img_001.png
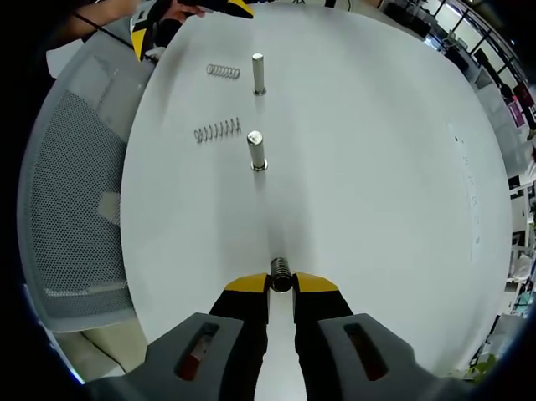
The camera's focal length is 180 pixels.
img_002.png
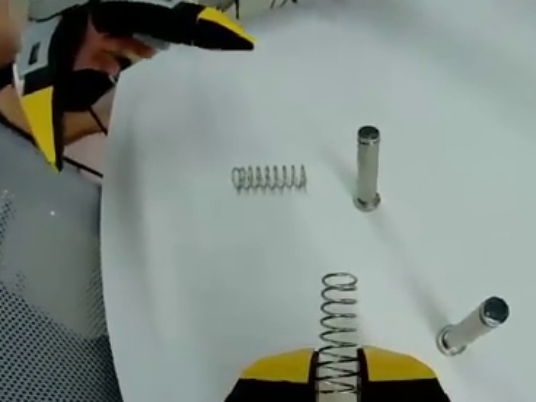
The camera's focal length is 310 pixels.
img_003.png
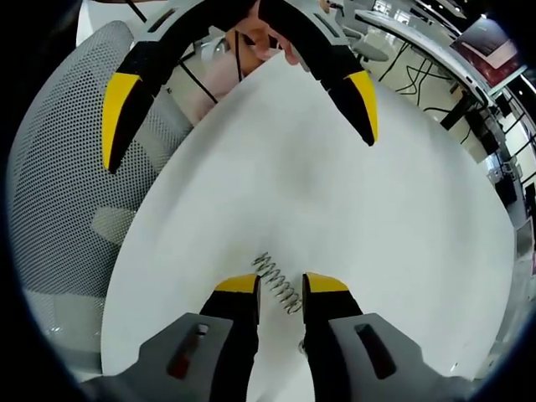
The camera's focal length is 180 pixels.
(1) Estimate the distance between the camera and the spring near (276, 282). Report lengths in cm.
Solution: Close to 12.6 centimetres.
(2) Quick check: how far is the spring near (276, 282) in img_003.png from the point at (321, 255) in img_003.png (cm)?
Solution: Best guess: 4.3 centimetres.
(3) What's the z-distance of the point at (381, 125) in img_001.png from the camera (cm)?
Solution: Close to 19.2 centimetres.
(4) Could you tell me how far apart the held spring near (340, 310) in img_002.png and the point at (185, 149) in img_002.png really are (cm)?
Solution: 19.0 centimetres or so.
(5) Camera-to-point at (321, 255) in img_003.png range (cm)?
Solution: 13.7 centimetres from the camera.
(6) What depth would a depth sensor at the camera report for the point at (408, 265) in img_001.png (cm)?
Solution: I'd estimate 16.1 centimetres.
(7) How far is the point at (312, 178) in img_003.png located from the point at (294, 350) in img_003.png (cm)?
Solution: roughly 15.5 centimetres
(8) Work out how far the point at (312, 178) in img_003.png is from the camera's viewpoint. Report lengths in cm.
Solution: I'd estimate 16.1 centimetres.
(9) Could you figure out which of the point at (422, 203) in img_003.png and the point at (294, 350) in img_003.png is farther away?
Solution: That would be the point at (422, 203) in img_003.png.
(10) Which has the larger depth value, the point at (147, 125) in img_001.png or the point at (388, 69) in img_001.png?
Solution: The farther one is the point at (388, 69) in img_001.png.
